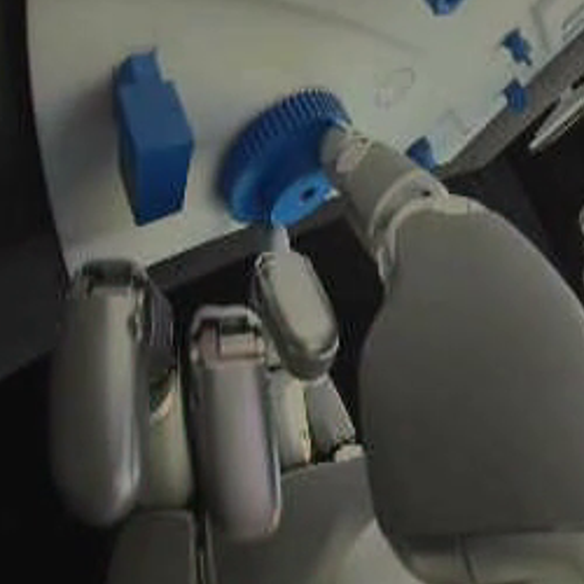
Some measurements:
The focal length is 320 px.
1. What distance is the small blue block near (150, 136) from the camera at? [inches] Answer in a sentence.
From the lens, the small blue block near (150, 136) is about 2.4 in away.
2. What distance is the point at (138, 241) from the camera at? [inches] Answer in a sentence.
From the lens, the point at (138, 241) is about 5.4 in away.
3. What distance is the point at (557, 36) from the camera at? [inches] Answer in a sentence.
From the lens, the point at (557, 36) is about 6.1 in away.
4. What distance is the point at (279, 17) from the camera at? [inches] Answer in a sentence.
From the lens, the point at (279, 17) is about 3.1 in away.
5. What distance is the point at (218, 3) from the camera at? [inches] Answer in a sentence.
From the lens, the point at (218, 3) is about 2.6 in away.
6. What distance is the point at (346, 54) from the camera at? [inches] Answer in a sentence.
From the lens, the point at (346, 54) is about 4.2 in away.
